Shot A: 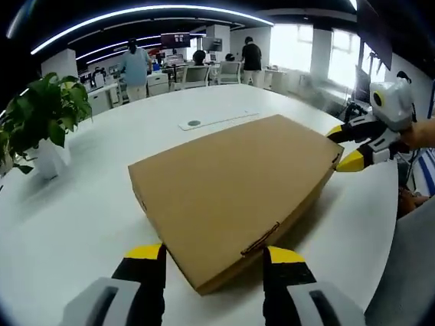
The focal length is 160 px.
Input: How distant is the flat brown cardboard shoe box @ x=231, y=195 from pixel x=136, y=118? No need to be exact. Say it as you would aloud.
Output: Sixty centimetres.
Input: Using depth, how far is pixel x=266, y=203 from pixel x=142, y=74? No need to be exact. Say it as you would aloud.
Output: Two hundred seventy-six centimetres.
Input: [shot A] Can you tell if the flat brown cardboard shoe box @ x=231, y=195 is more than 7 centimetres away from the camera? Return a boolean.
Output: True
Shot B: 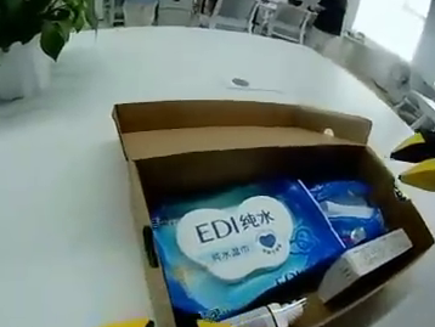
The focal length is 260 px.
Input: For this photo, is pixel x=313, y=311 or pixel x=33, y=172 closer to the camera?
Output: Pixel x=313, y=311.
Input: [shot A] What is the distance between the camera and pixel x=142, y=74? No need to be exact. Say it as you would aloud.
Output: Two hundred nine centimetres.
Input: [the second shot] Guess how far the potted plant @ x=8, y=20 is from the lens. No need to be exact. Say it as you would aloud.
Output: Twenty-six centimetres.
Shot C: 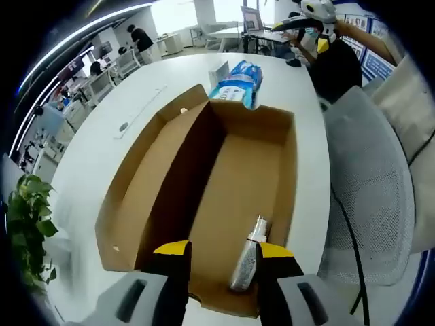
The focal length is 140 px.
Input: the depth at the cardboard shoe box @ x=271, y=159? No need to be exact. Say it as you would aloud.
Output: Twenty-seven centimetres.
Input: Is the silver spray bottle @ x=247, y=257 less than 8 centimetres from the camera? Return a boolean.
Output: False
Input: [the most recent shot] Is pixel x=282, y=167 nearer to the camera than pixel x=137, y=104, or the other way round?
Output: Pixel x=282, y=167.
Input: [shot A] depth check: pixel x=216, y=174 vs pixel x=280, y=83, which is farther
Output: Pixel x=280, y=83.
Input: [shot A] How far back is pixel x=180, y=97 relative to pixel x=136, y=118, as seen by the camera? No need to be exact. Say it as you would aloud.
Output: Twenty-two centimetres.
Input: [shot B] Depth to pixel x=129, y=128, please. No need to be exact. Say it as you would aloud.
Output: Thirty-two centimetres.
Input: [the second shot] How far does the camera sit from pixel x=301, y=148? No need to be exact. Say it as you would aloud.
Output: Twenty-six centimetres.
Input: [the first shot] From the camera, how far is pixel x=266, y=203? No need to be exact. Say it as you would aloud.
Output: Twelve centimetres.
